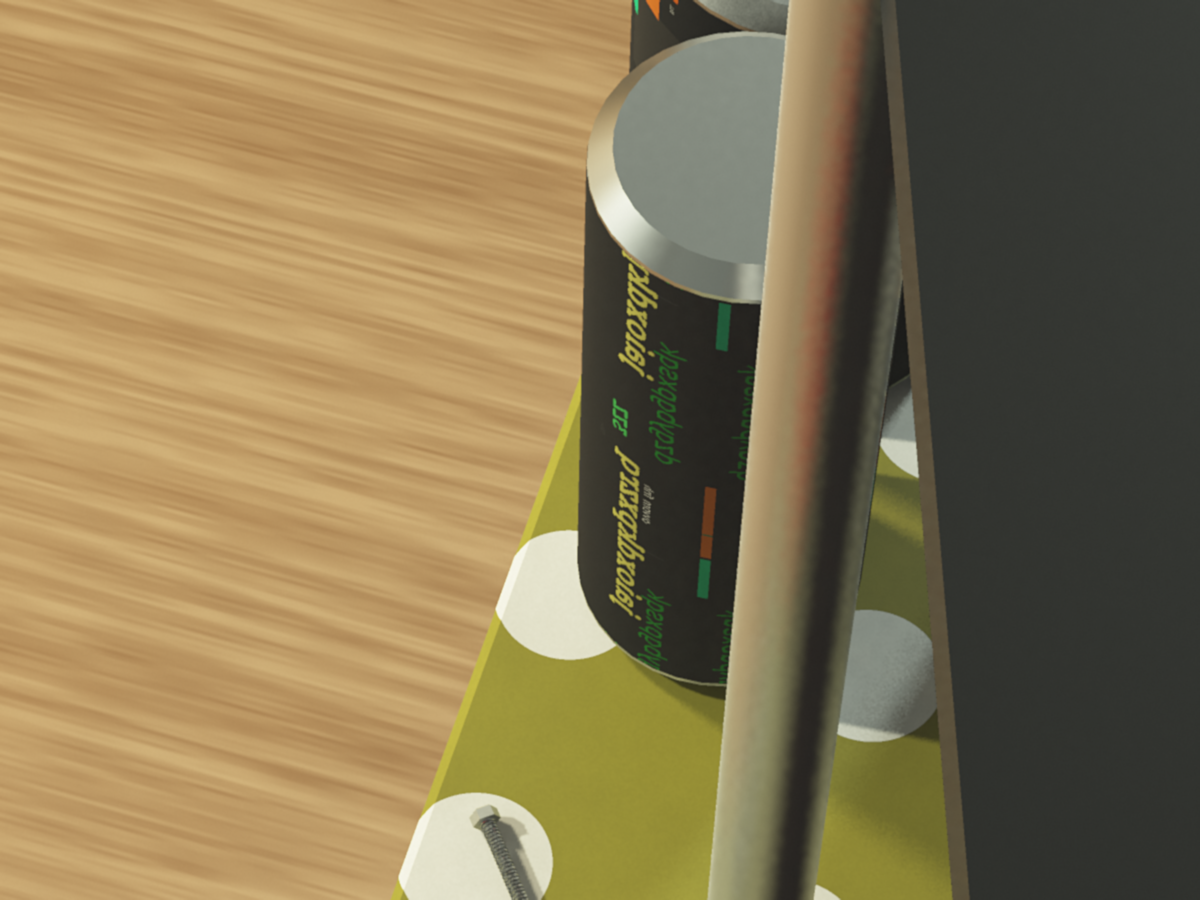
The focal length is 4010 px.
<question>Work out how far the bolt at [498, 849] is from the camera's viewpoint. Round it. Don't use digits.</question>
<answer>seventy-two centimetres</answer>
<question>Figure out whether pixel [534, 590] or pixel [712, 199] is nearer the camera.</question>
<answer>pixel [712, 199]</answer>
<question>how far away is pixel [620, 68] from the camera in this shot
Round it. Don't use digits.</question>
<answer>one hundred sixty-one centimetres</answer>
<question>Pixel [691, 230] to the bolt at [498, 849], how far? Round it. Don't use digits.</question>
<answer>fourteen centimetres</answer>
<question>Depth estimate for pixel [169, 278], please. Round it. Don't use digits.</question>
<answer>one hundred fifty-six centimetres</answer>
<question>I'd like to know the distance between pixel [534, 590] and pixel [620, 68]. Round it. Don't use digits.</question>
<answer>eighty-eight centimetres</answer>
